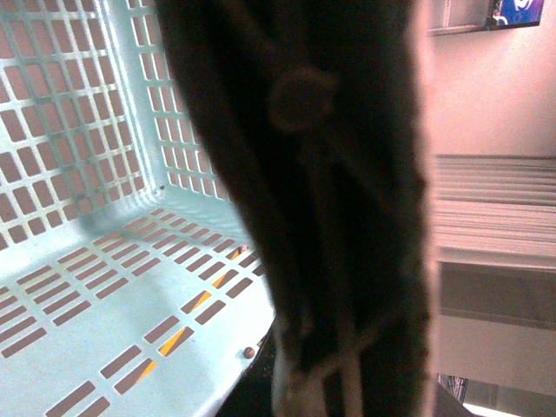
How far is the spot at (146, 252) from where the picture was taken (inches)? Format: JSON
=> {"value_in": 11.2}
Is the spot at (90, 325) further away from the camera than the spot at (229, 252)? Format: JSON
=> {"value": false}
Farther one, the spot at (32, 115) or the spot at (85, 199)? Format: JSON
=> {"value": "spot at (85, 199)"}
How far away does the spot at (102, 238) sit from the point where this was shot (inches)? Format: JSON
=> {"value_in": 11.9}
What's the depth of the spot at (143, 159) in this frame (inches)? Format: JSON
=> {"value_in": 13.0}
Please give distance of the spot at (85, 199) from the spot at (102, 238). Measure in inches. Format: JSON
=> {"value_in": 1.5}
